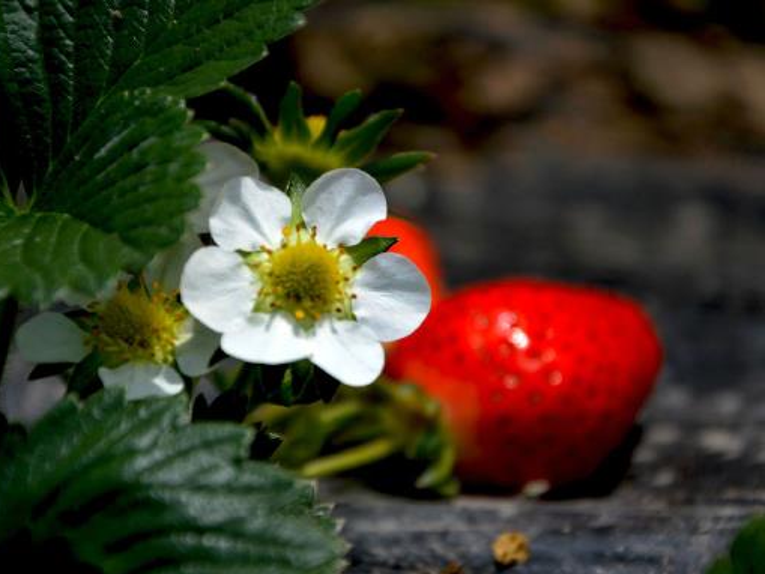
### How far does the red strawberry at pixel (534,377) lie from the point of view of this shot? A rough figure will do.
10 inches

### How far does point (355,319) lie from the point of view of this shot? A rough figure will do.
8 inches

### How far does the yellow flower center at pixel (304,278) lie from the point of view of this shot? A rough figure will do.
7 inches

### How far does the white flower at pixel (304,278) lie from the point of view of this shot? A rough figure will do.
7 inches

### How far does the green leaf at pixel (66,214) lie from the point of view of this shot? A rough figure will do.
7 inches

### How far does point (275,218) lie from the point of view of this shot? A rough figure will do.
8 inches

